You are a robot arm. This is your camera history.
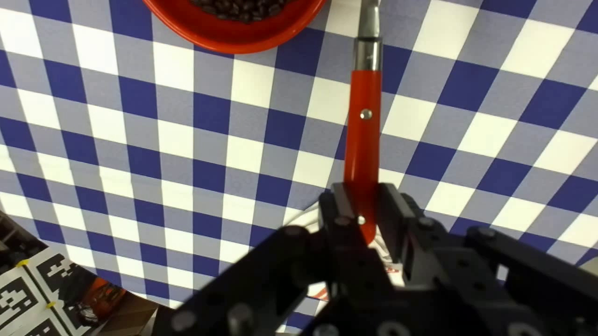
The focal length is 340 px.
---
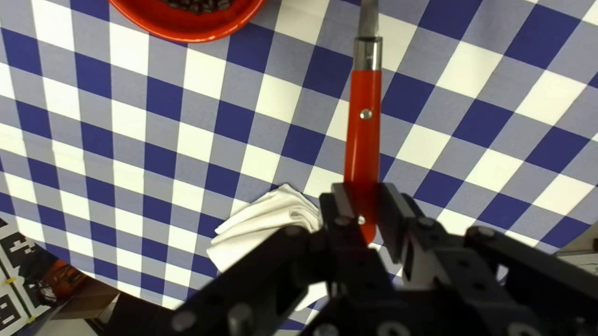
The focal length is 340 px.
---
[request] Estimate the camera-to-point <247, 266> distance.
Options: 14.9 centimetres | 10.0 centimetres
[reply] 10.0 centimetres
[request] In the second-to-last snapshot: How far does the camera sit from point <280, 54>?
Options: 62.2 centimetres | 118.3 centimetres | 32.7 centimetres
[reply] 32.7 centimetres
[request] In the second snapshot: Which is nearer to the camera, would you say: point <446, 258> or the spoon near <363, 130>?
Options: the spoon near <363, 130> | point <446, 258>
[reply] point <446, 258>
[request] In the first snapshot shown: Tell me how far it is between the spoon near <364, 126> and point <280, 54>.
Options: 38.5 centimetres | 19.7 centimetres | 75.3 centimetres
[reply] 19.7 centimetres
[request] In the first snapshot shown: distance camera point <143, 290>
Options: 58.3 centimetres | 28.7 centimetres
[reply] 58.3 centimetres
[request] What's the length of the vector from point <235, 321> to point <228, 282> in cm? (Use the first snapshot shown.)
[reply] 1.3 centimetres
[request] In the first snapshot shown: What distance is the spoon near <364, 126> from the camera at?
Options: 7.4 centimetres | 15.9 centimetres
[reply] 15.9 centimetres
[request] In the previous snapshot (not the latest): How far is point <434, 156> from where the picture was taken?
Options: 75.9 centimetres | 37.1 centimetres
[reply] 37.1 centimetres
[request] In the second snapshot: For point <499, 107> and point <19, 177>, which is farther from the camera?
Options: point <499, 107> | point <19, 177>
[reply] point <19, 177>
